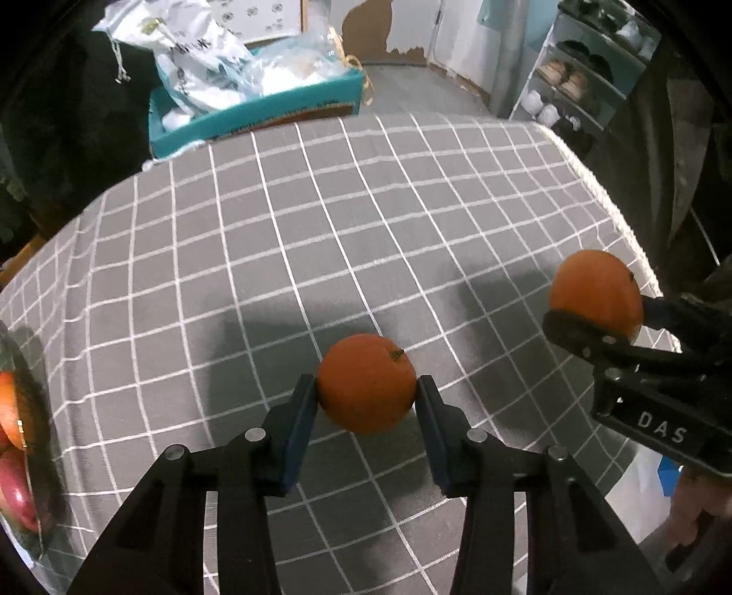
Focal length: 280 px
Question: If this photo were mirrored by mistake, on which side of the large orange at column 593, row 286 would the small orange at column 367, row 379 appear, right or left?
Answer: Right.

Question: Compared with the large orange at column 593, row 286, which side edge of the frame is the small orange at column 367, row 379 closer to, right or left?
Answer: Left.

